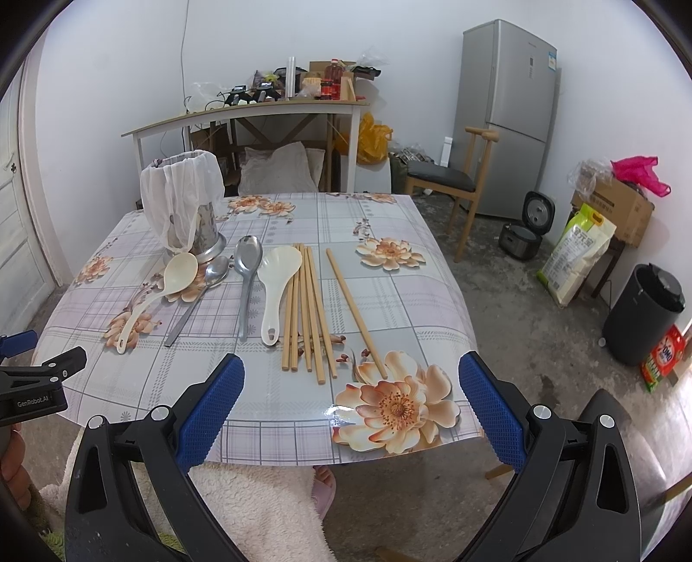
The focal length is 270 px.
Relative to the camera, the surface at x=482, y=465 sits at a depth of 56.5 cm.
Between the surface at x=498, y=483 and the surface at x=359, y=59, the more distant from the lens is the surface at x=359, y=59.
A straight line from the surface at x=359, y=59 to the surface at x=319, y=278 would be 193.1 cm long.
In camera coordinates, the surface at x=319, y=278 has a depth of 36.2 cm.
Measured from the camera, the surface at x=302, y=334 is 27.6 cm away.
